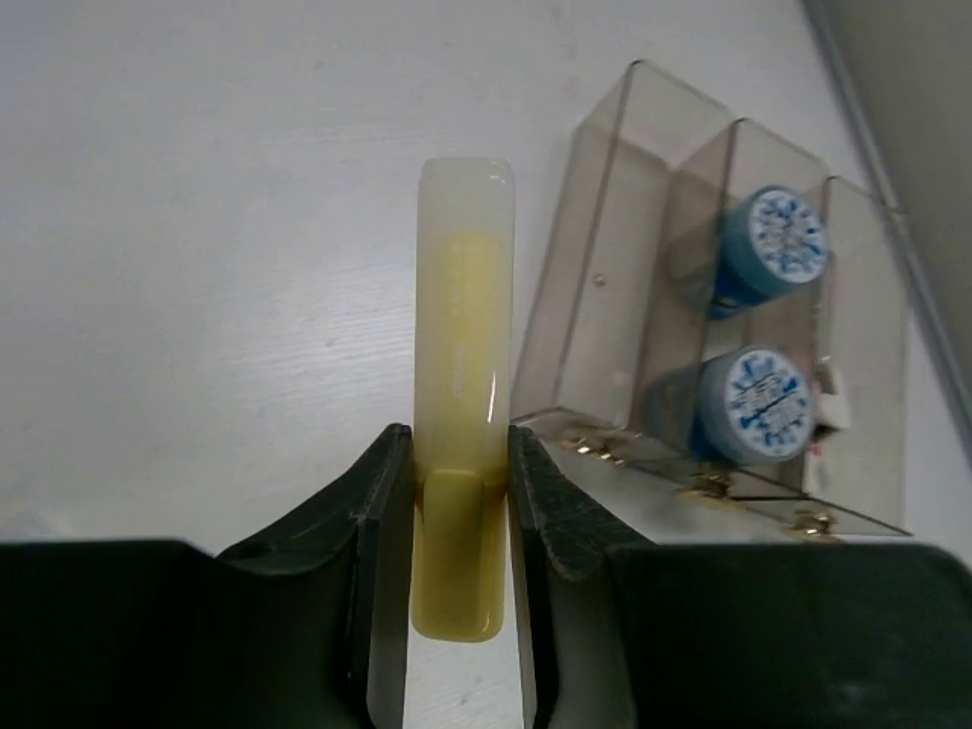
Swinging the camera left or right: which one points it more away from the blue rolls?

left

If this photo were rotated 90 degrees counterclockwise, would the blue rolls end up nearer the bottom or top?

top

